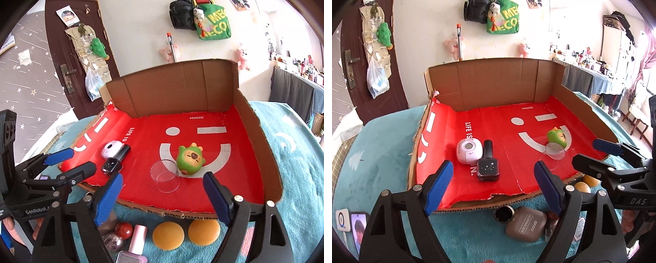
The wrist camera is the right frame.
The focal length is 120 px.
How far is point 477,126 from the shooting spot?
290mm

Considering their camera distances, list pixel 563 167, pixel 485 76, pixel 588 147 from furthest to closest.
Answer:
1. pixel 485 76
2. pixel 588 147
3. pixel 563 167

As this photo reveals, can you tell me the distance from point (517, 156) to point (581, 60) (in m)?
1.824

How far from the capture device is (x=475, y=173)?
199 millimetres

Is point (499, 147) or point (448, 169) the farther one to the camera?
point (499, 147)

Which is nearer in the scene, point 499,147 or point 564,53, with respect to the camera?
point 499,147

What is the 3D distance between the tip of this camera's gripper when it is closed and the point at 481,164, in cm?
6.5

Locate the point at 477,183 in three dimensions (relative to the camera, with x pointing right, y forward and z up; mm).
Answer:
(-25, 185, -86)

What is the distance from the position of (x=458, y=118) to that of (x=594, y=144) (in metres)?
0.309

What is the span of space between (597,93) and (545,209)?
1423 millimetres

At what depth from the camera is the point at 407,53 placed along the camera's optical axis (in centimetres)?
89.1

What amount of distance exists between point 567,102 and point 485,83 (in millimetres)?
234

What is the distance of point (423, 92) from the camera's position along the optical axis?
1.237 metres

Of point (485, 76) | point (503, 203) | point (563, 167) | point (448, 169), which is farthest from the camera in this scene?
point (485, 76)

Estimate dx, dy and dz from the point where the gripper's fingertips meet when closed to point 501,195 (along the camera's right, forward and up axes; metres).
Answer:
(0.011, 0.024, -0.056)

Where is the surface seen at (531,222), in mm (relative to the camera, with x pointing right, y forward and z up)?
(51, 123, -121)

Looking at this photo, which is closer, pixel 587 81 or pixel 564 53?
pixel 587 81

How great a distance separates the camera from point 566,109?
0.308 meters

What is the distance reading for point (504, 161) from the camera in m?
0.216

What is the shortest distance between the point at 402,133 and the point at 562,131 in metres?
0.386

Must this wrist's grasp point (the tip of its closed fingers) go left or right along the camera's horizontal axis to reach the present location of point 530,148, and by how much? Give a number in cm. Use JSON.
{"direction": "right", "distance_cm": 7.6}

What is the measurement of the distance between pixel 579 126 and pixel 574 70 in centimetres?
120.7

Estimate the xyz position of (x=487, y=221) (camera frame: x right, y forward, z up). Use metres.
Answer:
(-0.008, 0.140, -0.129)

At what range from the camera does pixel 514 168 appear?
204 millimetres

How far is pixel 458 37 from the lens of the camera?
88.8 cm

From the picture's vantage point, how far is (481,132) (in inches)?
10.82

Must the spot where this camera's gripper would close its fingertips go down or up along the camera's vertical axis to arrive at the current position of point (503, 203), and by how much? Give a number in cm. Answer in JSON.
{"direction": "down", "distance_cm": 5.2}
